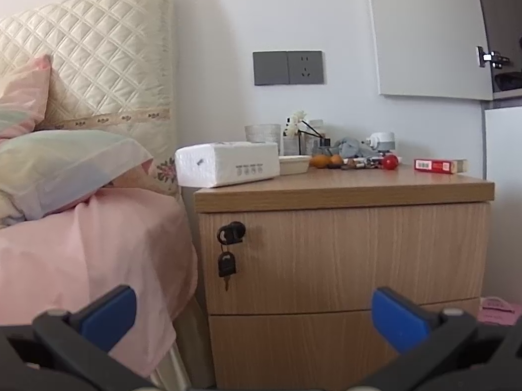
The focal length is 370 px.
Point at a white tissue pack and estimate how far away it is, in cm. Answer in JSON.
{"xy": [228, 164], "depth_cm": 50.6}
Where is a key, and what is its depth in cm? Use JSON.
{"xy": [226, 265], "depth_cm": 45.6}
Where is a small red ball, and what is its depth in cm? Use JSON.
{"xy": [390, 160], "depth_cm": 67.4}
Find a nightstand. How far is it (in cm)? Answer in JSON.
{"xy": [344, 265], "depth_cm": 47.1}
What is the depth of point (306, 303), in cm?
48.3
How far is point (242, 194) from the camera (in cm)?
45.5
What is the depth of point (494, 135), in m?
0.859
